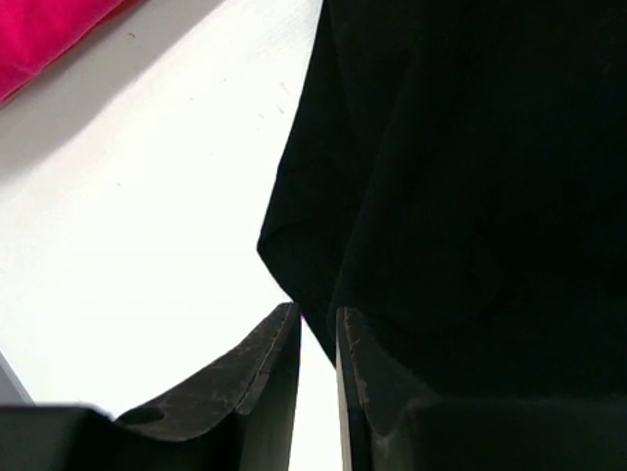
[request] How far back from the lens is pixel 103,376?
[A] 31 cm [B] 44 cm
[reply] A
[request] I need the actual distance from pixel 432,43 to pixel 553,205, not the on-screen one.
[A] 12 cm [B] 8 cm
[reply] B
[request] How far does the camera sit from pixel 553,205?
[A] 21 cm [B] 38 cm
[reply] A
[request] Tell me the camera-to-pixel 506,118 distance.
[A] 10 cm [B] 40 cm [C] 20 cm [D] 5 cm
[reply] C
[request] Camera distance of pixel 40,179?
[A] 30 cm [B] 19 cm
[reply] A
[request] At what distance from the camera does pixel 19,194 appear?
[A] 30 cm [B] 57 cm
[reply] A
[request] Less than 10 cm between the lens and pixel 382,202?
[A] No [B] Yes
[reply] A
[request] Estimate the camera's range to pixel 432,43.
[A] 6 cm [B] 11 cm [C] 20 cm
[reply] C
